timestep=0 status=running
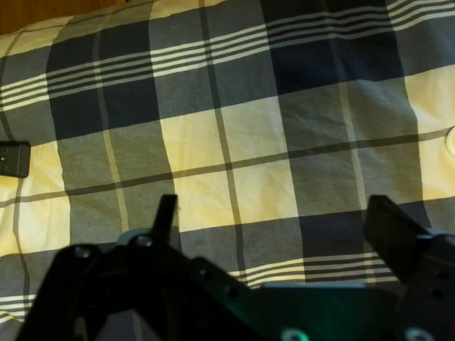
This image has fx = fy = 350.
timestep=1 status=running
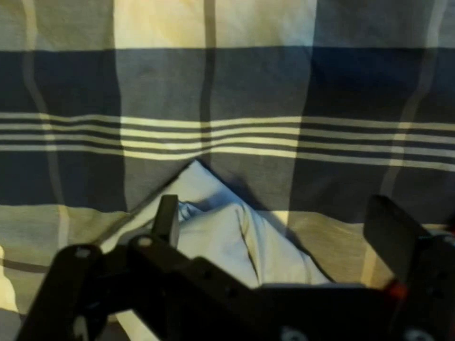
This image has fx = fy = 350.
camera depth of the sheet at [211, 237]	29.2 centimetres
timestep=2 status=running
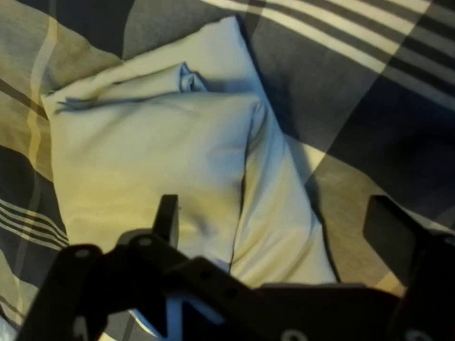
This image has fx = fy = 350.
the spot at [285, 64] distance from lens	21.1 centimetres
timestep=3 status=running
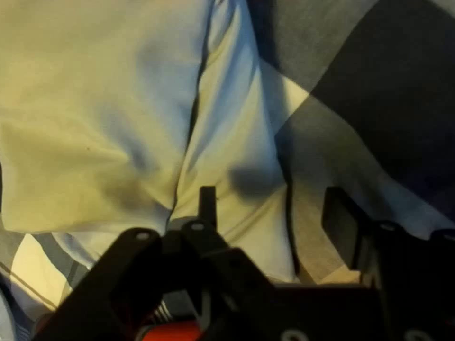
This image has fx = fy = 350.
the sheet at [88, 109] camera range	17.1 centimetres
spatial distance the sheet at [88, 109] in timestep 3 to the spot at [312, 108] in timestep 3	11.1 centimetres
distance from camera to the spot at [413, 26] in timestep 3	13.5 centimetres
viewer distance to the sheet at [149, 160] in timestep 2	20.7 centimetres
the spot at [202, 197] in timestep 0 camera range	46.5 centimetres
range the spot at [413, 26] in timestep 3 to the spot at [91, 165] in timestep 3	16.0 centimetres
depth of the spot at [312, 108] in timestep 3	17.1 centimetres
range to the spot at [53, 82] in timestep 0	48.7 centimetres
